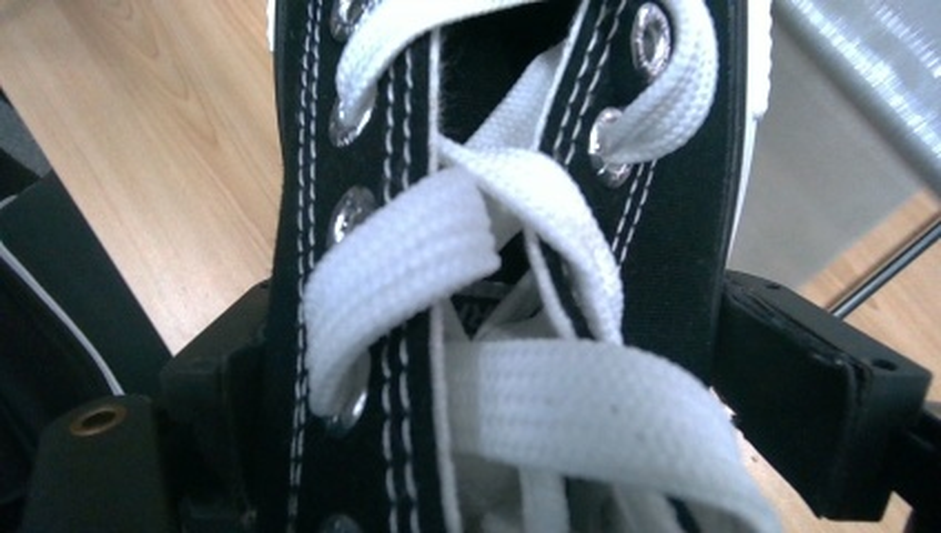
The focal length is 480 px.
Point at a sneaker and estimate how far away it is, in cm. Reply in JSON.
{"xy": [513, 132], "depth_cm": 7.0}
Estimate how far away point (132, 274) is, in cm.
32.1
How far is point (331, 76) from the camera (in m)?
0.060
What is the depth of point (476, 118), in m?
0.072
